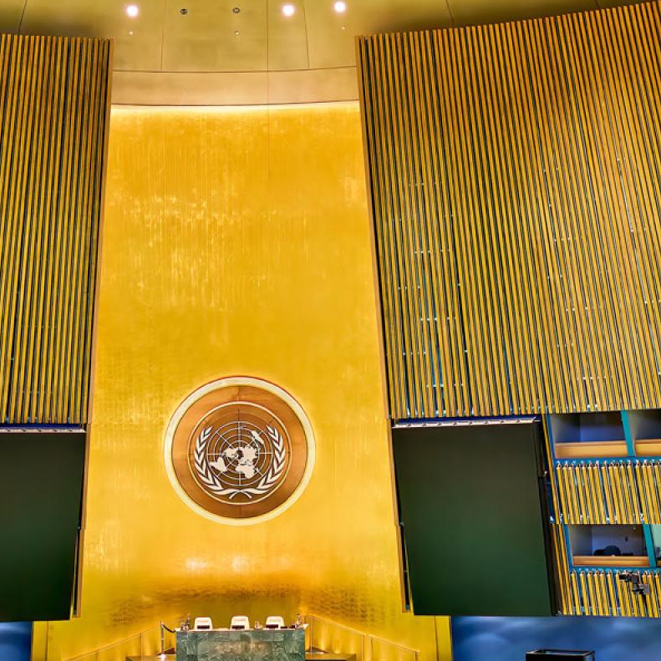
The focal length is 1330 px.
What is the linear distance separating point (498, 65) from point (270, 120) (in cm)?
555

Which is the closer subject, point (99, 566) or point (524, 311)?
point (524, 311)

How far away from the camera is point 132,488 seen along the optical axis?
23.6 meters

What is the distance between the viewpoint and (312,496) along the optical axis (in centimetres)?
2386

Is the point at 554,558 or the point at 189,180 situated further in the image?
the point at 189,180

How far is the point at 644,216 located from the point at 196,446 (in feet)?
30.2

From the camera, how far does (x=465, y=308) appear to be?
19804mm

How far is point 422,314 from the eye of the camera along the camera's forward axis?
1997 centimetres

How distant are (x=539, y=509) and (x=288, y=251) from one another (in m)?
7.18

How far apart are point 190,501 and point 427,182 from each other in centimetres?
763

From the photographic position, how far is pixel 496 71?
1979cm

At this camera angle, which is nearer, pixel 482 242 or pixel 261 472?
pixel 482 242

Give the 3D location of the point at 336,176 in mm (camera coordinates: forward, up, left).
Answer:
(24105, 2799, -100)

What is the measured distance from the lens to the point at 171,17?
21.4 m

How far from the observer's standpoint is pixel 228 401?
2389 centimetres

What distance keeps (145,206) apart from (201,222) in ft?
3.46

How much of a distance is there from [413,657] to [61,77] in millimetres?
11493

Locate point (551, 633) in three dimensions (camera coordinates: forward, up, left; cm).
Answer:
(2381, -532, -387)

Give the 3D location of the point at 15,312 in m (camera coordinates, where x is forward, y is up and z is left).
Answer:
(19.31, 0.27, 4.65)

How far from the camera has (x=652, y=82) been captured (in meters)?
18.9

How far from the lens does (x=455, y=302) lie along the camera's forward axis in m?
19.8
